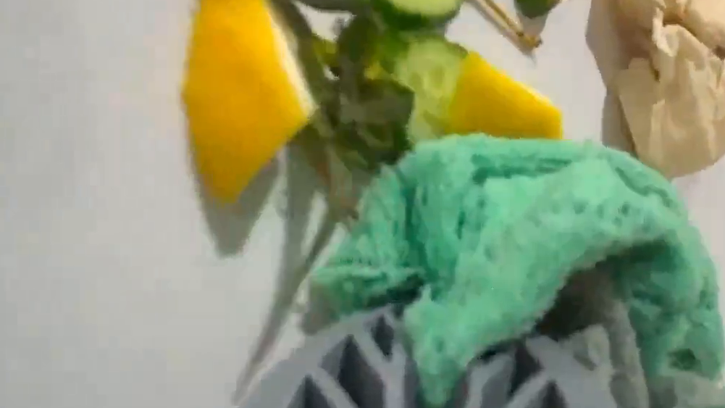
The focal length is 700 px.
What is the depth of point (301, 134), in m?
0.108
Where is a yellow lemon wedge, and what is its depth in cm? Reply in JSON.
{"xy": [248, 100], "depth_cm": 9.2}
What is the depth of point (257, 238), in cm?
10.0
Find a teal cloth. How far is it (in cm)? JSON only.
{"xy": [474, 230], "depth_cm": 10.8}
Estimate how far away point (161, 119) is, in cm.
9.1
